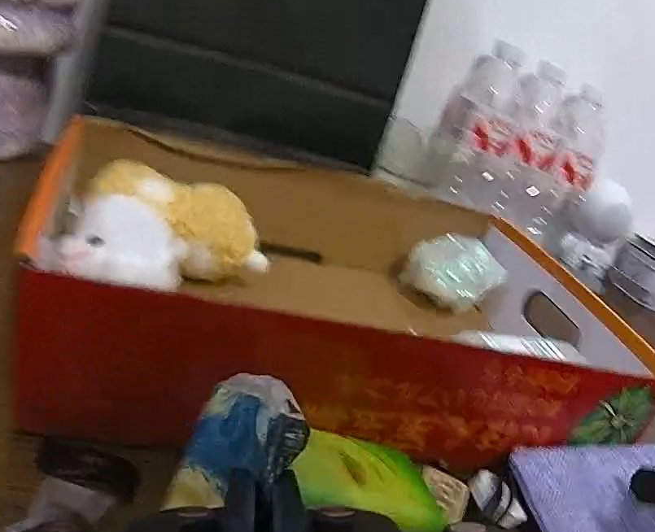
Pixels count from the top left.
[INFO] pixel <653, 161>-pixel <263, 98> closer to camera: Pixel <263, 98>
[INFO] pixel <424, 440> distance from lens: 0.251 meters
[INFO] camera range to pixel <445, 76>: 0.627 meters
[INFO] pixel <408, 138> depth value: 0.633 meters
[INFO] spatial distance pixel <653, 161> to pixel <263, 98>: 0.554 meters
[INFO] pixel <524, 528> camera depth: 0.244 meters
